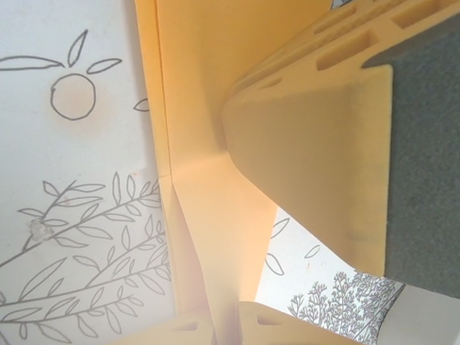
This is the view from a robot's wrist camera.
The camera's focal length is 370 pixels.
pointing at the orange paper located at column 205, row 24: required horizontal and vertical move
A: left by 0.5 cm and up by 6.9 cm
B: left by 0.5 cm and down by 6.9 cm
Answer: A: left by 0.5 cm and up by 6.9 cm
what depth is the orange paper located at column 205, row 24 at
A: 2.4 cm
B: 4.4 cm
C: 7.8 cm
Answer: C: 7.8 cm
